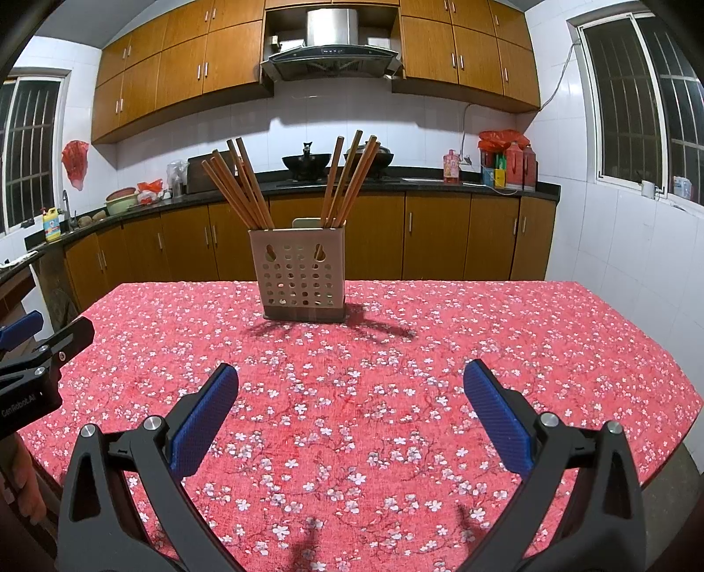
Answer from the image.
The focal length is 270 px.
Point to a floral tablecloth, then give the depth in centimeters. <352, 440>, 22 cm
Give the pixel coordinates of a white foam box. can't see any white foam box
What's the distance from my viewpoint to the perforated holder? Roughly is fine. 37 cm
